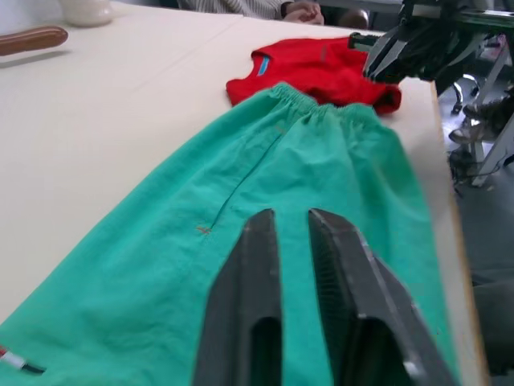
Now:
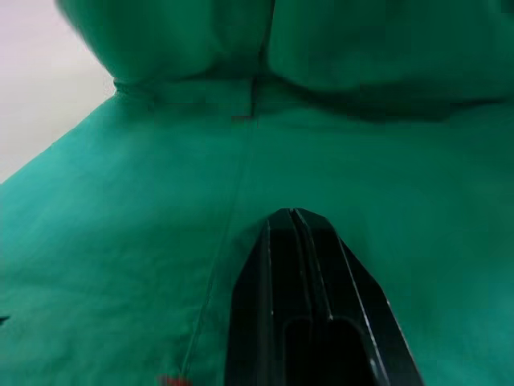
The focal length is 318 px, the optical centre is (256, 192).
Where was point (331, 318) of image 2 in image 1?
on the gripper
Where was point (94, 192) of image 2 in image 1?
[151, 210]
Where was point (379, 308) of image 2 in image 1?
on the gripper
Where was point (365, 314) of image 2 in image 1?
on the gripper
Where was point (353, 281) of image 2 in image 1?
on the gripper
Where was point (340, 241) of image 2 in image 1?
on the gripper
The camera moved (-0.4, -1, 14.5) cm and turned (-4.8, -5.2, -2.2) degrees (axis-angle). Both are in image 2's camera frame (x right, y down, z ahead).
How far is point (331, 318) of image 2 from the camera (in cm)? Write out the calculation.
In image 1: it moves with the camera, so can't triangulate
Estimated depth ≈ 5.7 cm
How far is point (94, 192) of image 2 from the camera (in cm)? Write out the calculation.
In image 1: (151, 210)
Lens distortion: small
Corrected for the turn = (151, 210) rotated by (4.8, 5.2, 2.2) degrees = (182, 180)
Shift in x = 182 - 94 = 88 px
Pixels from centre = 182 - 256 = -74 px
Depth = (focal length × move right - pixels from centre × move ahead) / shift = (318 × (-0.4) - (-74) × 14.5) / 88 = (-127.2 - (-1073)) / 88 = 945.8 / 88 = 10.7 cm
